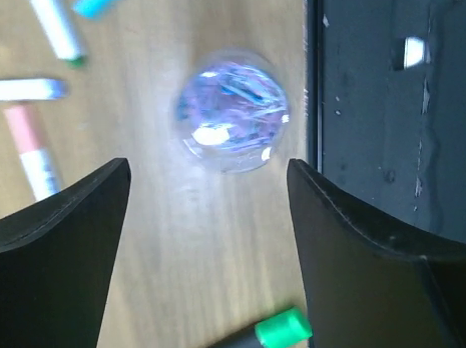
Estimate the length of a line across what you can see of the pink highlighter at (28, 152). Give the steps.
True size: about 1.5 cm
Opposite edges: (20, 155), (43, 147)
Size in pixels = sqrt((43 - 20)^2 + (155 - 147)^2) = 24 px
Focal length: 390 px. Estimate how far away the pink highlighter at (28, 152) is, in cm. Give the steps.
Depth = focal length * true size / size in pixels = 390 * 1.5 / 24 = 24.4 cm
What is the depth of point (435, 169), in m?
0.251
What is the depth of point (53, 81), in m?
0.242
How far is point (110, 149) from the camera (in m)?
0.258
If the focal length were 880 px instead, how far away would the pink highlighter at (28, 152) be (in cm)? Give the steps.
Depth = focal length * true size / size in pixels = 880 * 1.5 / 24 = 55.0 cm
